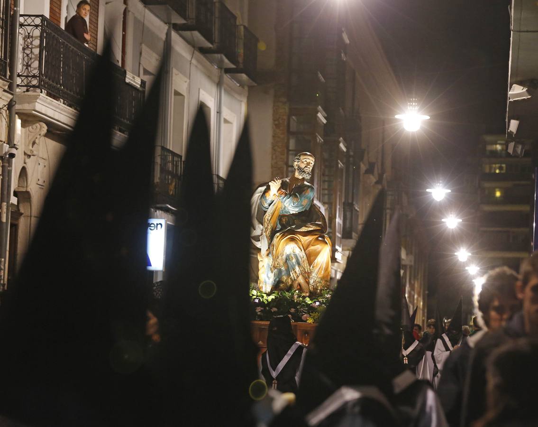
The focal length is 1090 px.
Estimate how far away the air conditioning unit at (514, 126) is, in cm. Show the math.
Endpoints: (517, 119), (513, 136)
Physical span ≈ 32.2 cm
Span in the image = √((517 - 513)² + (136 - 119)²) = 17 px
Depth = focal length · physical span / span in the image = 1090 · 32.2 / 17 = 2064.6 cm
